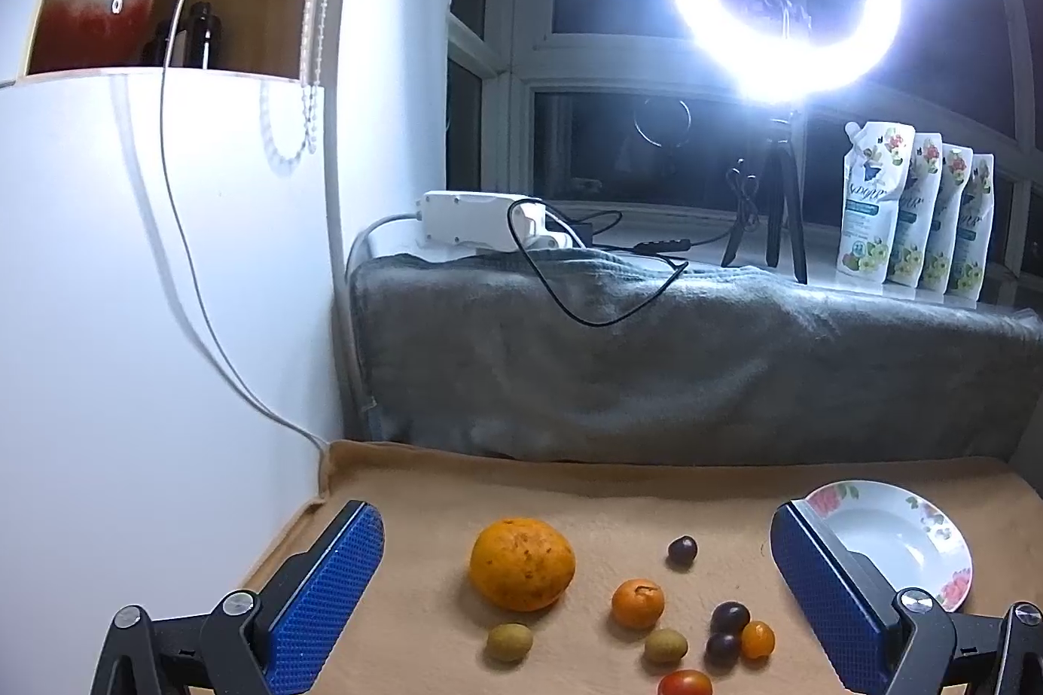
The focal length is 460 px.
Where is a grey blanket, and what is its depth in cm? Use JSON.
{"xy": [699, 358], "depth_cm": 39.3}
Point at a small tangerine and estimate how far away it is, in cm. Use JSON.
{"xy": [638, 603], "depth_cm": 28.0}
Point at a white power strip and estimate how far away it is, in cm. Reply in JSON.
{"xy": [474, 219], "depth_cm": 40.6}
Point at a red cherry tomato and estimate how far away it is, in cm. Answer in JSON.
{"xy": [685, 692], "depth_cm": 21.6}
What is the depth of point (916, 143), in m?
0.466
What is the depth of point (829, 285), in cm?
48.1
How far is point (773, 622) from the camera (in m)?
0.281
